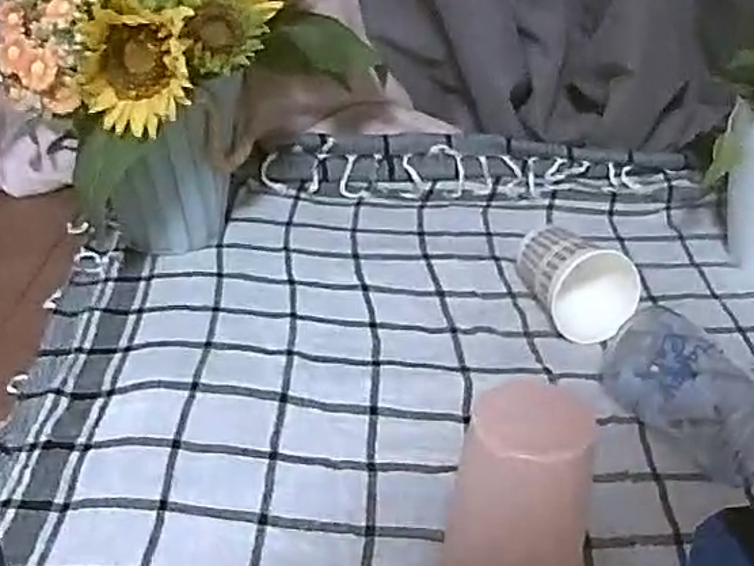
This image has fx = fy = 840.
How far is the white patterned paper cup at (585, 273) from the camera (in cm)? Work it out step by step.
Physical span ≈ 6.9 cm
Opposite edges: (542, 308), (617, 249)
Apparent span = √((617 - 542)² + (308 - 249)²) = 95 px
Distance from the camera = focal length × physical span / apparent span = 840 × 6.9 / 95 = 61.0 cm
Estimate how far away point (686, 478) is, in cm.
46.5
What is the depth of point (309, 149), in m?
0.807
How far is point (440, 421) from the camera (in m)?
0.518
